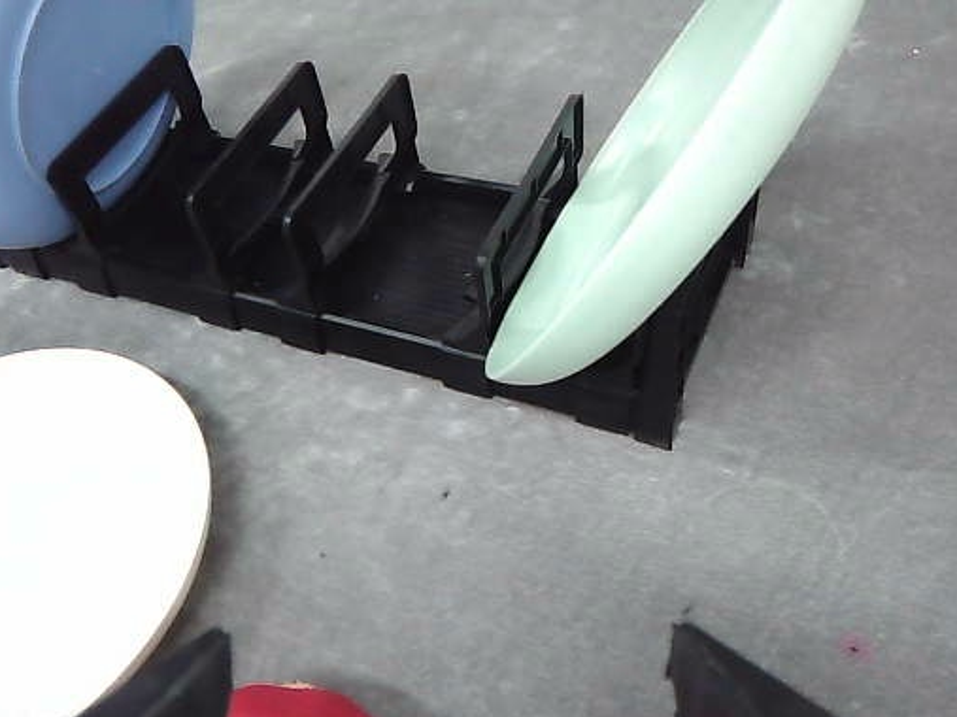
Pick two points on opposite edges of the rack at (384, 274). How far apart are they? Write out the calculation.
Actual span ≈ 13.0 cm
Edges: (332, 351), (406, 78)
Span in the image = √((406 - 332)² + (351 - 78)²) = 283 px
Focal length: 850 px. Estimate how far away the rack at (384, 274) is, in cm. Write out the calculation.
Distance = focal length × actual span / span in the image = 850 × 13.0 / 283 = 39.0 cm
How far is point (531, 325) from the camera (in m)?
0.326
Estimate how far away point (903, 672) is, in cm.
28.4
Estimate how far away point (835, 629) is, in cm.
29.5
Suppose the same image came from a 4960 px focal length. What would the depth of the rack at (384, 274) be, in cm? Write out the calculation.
Distance = focal length × actual span / span in the image = 4960 × 13.0 / 283 = 227.8 cm
